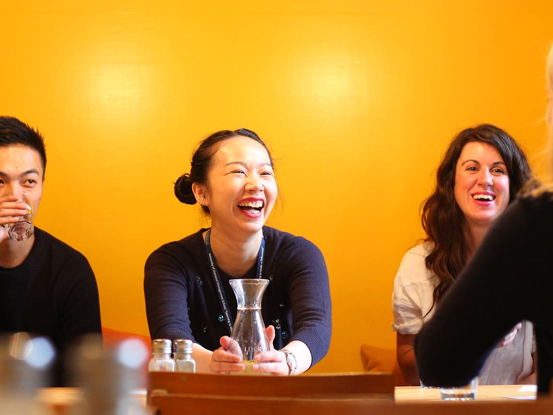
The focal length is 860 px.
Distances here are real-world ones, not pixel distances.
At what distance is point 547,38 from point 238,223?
1.76 meters

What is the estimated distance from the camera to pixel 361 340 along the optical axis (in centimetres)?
357

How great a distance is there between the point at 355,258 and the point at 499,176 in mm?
875

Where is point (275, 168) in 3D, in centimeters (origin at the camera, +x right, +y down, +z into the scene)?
(-1, -16, 341)

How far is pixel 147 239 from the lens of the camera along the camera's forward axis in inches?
140

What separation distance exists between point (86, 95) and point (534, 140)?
1.89 meters

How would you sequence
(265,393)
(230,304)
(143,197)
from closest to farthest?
(265,393) → (230,304) → (143,197)

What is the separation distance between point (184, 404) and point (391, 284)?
2.43m

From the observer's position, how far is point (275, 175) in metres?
3.15

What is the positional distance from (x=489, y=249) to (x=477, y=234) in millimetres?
1647

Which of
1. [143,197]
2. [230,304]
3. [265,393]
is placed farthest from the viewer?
[143,197]

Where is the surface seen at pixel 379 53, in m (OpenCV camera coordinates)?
(0.44, -0.66, 3.65)

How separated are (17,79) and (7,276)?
1.01 metres

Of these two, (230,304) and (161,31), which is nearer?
(230,304)

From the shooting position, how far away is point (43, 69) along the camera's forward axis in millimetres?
3568

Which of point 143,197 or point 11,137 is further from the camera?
point 143,197

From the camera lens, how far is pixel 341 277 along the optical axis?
3574 millimetres

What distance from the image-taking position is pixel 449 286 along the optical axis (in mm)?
2769

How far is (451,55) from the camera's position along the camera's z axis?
3.64 meters

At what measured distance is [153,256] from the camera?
2.69m

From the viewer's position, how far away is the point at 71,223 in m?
3.53

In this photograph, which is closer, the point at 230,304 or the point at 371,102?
the point at 230,304

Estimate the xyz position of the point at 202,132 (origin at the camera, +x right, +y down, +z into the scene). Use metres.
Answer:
(-0.31, -0.31, 3.60)
